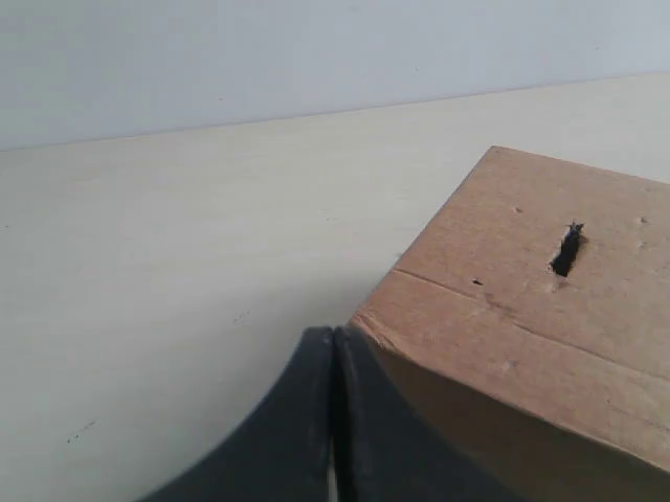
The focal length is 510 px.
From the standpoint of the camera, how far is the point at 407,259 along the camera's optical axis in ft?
0.782

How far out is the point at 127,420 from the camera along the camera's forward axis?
12.29 inches

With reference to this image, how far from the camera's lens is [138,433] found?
0.305m

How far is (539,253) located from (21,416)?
31.5 cm

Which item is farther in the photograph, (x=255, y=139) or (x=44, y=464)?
(x=255, y=139)

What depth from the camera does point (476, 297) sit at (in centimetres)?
21.7

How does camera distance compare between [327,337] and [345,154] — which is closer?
[327,337]

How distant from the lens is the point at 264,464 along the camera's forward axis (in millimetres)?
65

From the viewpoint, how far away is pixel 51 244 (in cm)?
46.4

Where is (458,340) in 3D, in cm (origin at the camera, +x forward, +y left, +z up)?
(19.8, -4.8, -4.3)

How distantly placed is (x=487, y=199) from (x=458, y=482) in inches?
9.25

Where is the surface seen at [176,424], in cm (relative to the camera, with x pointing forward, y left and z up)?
(30.9, 9.3, -11.7)

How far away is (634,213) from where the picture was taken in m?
0.264

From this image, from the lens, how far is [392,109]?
0.658m

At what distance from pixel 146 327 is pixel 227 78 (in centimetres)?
34.7

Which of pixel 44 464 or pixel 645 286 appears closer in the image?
pixel 645 286

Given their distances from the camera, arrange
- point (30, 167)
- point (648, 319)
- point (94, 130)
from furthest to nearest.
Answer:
point (94, 130) → point (30, 167) → point (648, 319)

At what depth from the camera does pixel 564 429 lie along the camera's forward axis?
0.167 meters

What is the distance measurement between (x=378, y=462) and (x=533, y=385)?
13.3cm

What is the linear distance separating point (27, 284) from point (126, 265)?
7.6 cm

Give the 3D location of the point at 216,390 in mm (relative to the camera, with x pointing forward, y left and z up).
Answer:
(326, 74, -103)

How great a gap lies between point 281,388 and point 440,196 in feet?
1.384

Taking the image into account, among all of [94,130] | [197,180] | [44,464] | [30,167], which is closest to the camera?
[44,464]
